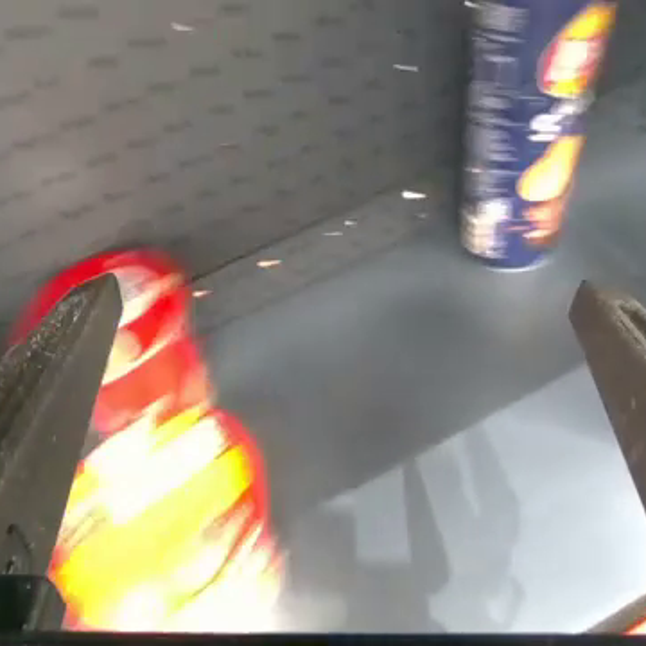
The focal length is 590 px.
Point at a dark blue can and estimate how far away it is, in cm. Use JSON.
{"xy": [537, 38], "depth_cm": 30.7}
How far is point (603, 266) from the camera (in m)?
0.434
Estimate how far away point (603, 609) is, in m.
0.296
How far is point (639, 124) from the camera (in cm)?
52.5
